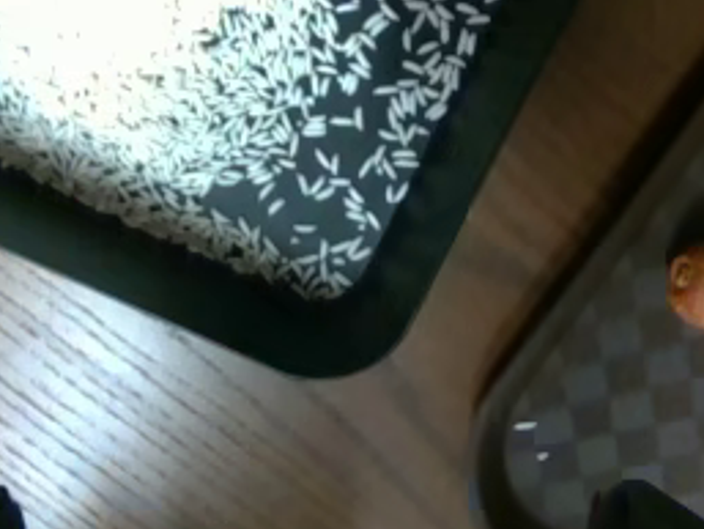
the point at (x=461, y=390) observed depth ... 11 inches
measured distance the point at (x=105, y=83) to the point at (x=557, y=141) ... 5 inches
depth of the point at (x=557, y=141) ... 10 inches
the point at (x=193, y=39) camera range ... 10 inches
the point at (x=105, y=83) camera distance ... 10 inches
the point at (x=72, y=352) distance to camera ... 11 inches
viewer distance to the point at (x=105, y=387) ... 11 inches
